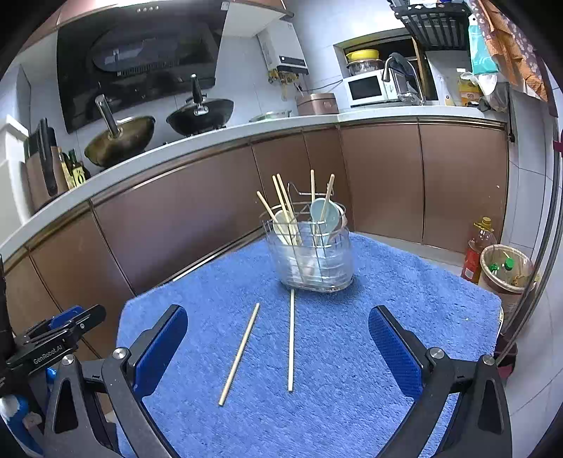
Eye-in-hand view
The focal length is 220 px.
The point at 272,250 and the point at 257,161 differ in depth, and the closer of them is the point at 272,250.
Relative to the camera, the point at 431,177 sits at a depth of 78.4 cm.
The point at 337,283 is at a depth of 33.7 cm.
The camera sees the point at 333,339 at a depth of 27.1 cm.
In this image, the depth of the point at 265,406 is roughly 20.2 cm.
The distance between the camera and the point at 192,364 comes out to 27.6 cm.
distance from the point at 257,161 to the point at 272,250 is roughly 48.2 cm
